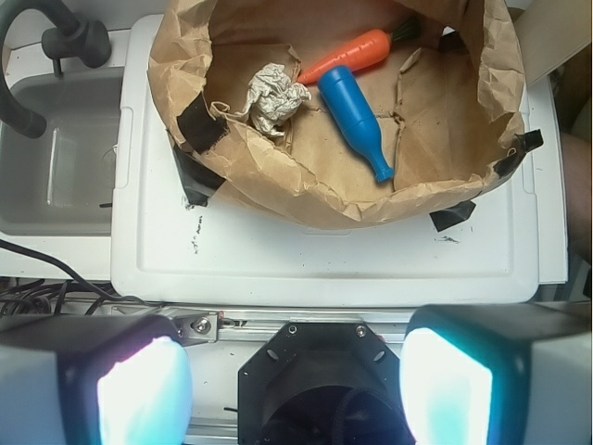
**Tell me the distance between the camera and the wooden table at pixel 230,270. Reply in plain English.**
I can't tell, because I don't see any wooden table.

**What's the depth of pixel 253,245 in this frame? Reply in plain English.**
Pixel 253,245 sits 29 cm from the camera.

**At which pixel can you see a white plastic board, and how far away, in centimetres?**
324,260, 28 cm

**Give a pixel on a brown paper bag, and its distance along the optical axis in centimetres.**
306,190, 16 cm

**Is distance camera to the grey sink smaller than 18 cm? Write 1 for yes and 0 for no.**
0

